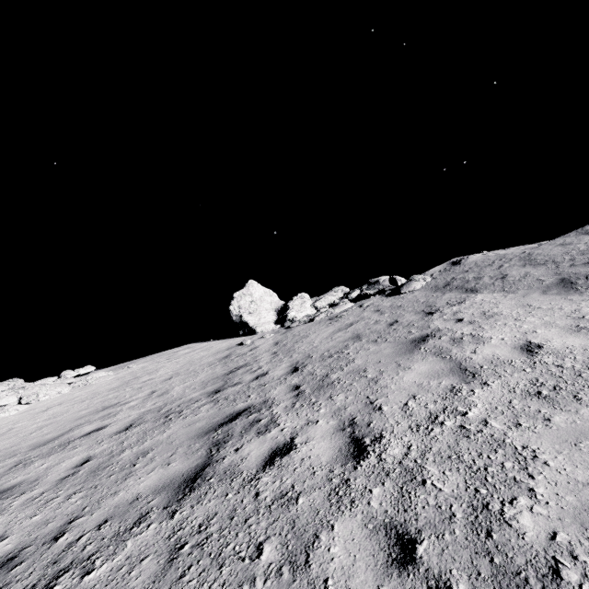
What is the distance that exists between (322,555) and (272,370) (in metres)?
6.07

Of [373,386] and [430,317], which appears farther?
[430,317]

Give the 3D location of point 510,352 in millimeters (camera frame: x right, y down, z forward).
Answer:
(3392, 919, 4629)

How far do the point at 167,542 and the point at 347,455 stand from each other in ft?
6.44

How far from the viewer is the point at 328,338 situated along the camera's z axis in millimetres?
9773

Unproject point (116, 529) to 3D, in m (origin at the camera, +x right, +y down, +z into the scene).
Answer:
(-1.94, 2.56, 3.21)

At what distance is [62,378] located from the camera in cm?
1442

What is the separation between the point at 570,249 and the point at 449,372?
847 cm

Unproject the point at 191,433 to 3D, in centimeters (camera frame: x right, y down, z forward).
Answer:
(-186, 251, 534)

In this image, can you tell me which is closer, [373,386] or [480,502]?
[480,502]

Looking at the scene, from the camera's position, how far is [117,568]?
2660 mm

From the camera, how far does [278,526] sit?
2574 mm

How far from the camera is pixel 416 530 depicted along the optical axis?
84.5 inches

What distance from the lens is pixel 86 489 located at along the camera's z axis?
4379mm

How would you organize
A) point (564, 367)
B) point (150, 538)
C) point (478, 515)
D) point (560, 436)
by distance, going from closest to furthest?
point (478, 515)
point (560, 436)
point (150, 538)
point (564, 367)

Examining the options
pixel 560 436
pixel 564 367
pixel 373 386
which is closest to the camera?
pixel 560 436

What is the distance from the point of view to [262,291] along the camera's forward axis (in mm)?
17594

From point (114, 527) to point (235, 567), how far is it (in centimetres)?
187

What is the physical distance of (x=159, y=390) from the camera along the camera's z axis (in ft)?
31.6

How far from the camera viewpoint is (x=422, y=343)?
20.1ft

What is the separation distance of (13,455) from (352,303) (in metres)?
12.0

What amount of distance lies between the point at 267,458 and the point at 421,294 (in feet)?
30.6

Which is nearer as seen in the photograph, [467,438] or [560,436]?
[560,436]
